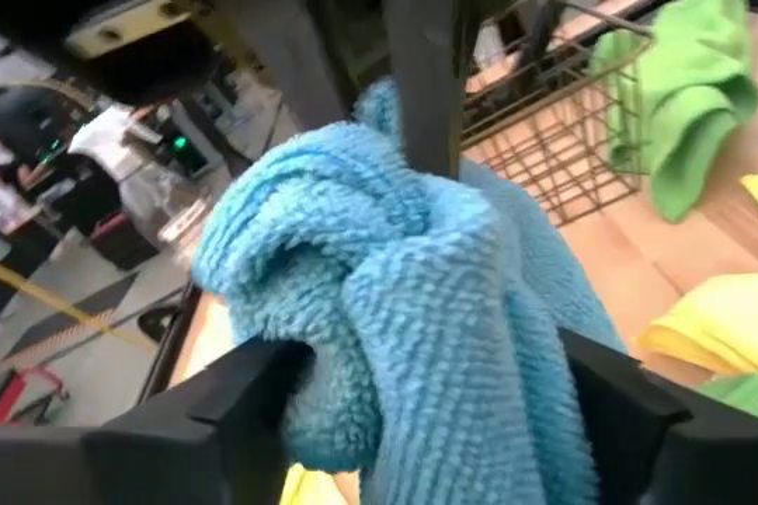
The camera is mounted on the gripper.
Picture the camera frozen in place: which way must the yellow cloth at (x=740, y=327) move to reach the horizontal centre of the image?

left

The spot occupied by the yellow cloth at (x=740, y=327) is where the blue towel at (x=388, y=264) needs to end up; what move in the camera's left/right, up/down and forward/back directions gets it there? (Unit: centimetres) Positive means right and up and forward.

18.2, -3.4, 15.4

